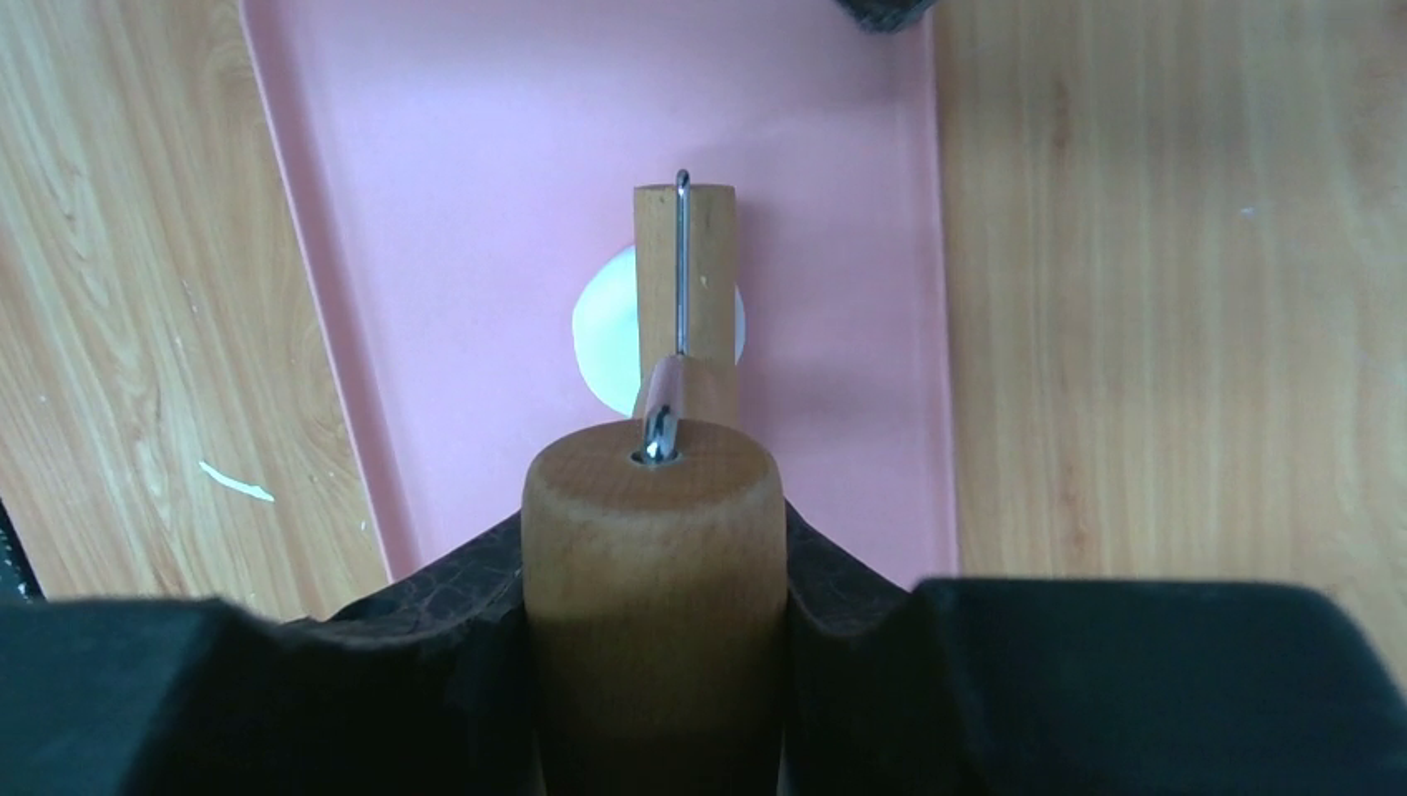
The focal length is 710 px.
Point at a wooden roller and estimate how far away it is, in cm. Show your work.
Pixel: (652, 493)
Edge pixels: (525, 489), (779, 481)
Size in pixels = √((779 - 525)² + (489 - 481)²) = 254 px
True size ≈ 3.2 cm
Depth = focal length · true size / size in pixels = 710 · 3.2 / 254 = 8.9 cm
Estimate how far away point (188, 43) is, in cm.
25.0
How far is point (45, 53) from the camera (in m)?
0.256
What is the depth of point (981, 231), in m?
0.244
